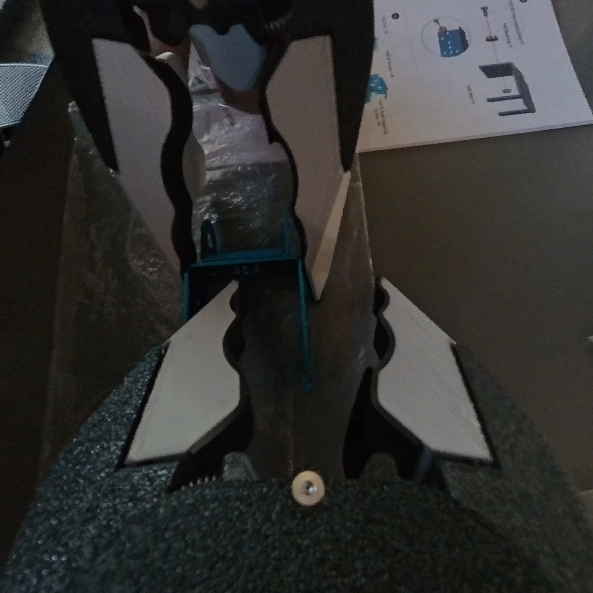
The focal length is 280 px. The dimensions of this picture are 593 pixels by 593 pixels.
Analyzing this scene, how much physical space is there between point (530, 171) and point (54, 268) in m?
0.29

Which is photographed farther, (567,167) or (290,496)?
(567,167)

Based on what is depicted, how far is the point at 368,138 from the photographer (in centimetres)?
18.1

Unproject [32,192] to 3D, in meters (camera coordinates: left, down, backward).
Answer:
(0.159, -0.062, -0.184)

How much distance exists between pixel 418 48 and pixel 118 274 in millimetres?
242

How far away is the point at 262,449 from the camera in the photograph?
0.459 feet

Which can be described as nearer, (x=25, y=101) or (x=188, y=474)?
(x=188, y=474)

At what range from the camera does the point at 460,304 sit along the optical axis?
0.498 ft

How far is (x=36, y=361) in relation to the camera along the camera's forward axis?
0.16m

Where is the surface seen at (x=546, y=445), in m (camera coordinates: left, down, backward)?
(-0.056, 0.033, -0.058)

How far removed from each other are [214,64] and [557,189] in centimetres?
19.8

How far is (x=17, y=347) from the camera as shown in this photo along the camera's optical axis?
0.16 metres

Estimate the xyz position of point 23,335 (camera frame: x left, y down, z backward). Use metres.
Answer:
(0.147, 0.022, -0.162)

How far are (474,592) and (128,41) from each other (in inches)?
6.39

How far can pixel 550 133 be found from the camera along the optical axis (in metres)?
0.17

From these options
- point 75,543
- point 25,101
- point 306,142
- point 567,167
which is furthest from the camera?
point 25,101

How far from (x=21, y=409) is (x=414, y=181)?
9.88 inches

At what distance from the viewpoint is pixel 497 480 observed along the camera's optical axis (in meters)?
0.05

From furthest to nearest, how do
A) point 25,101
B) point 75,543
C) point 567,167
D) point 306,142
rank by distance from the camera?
1. point 25,101
2. point 567,167
3. point 306,142
4. point 75,543

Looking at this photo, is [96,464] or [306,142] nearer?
[96,464]

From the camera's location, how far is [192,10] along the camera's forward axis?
96mm

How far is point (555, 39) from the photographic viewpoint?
7.45 inches
